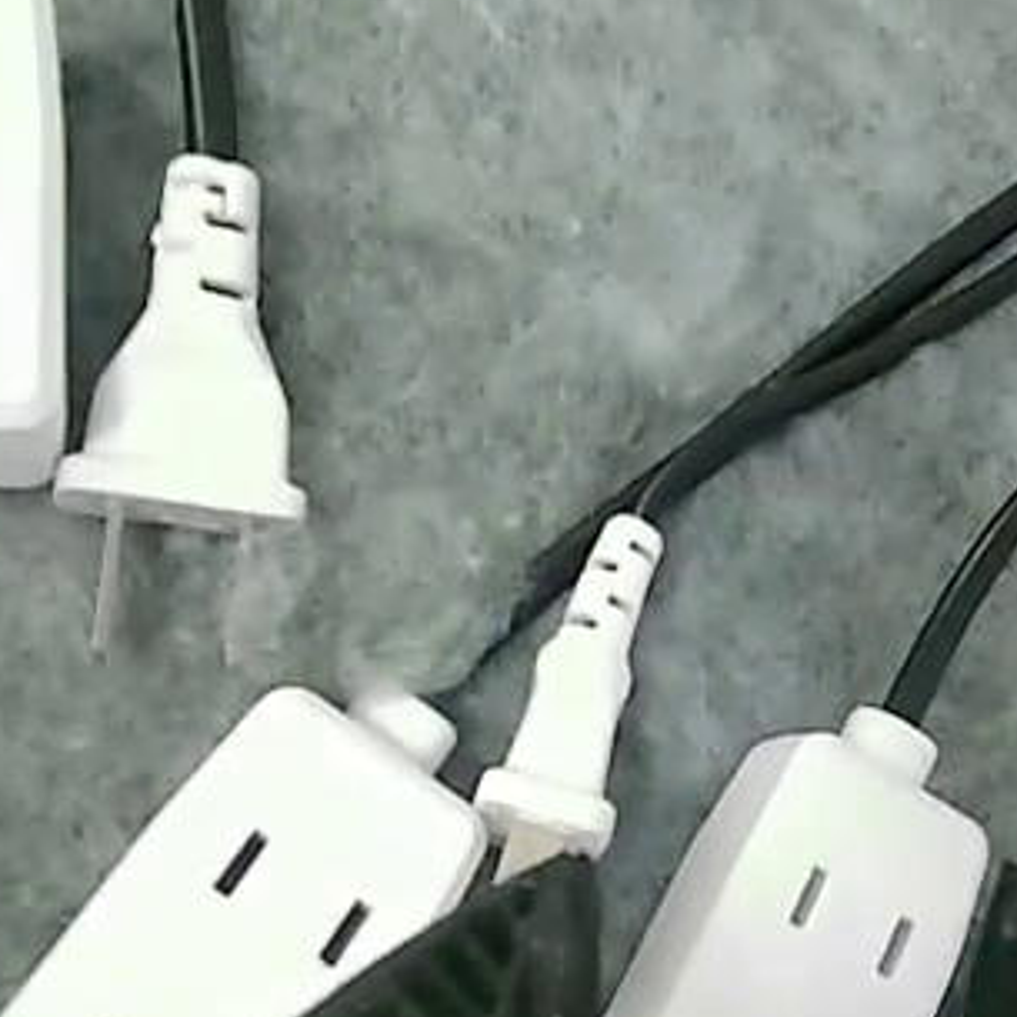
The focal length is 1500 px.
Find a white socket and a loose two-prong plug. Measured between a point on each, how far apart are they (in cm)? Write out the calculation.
White socket: pixel (795, 985), depth ≈ 15.8 cm
Loose two-prong plug: pixel (181, 398), depth ≈ 14.7 cm
Gap in the image plane ≈ 8.5 cm
Depth gap = 15.8 - 14.7 = 1.1 cm
Straight-line distance = √(gap in the image plane² + depth gap²) = √(8.5² + 1.1²) = 8.6 cm
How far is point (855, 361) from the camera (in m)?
0.188
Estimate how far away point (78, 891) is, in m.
0.153
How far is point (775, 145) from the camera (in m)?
0.191
